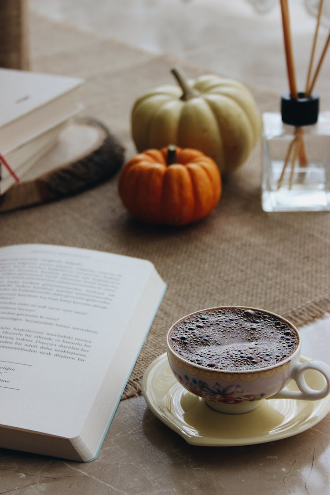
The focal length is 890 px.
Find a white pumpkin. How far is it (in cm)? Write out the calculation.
Location: (199, 119)
Edge pixels: (132, 111), (261, 125)
Span in the image = √((261 − 132)² + (125 − 111)²) = 130 px
True span ≈ 11.1 cm
Distance = focal length × true span ÷ span in the image = 890 × 11.1 ÷ 130 = 76.0 cm
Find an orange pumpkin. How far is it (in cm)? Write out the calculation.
Location: (170, 185)
Edge pixels: (119, 186), (221, 185)
Span in the image = √((221 − 119)² + (186 − 185)²) = 102 px
True span ≈ 8.1 cm
Distance = focal length × true span ÷ span in the image = 890 × 8.1 ÷ 102 = 70.7 cm
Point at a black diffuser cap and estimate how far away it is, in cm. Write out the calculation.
Location: (299, 110)
Edge pixels: (281, 110), (318, 109)
Span in the image = √((318 − 281)² + (110 − 109)²) = 37 px
True span ≈ 2.9 cm
Distance = focal length × true span ÷ span in the image = 890 × 2.9 ÷ 37 = 69.8 cm
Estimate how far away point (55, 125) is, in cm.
78.5
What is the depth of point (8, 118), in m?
0.716
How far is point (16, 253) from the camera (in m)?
0.628
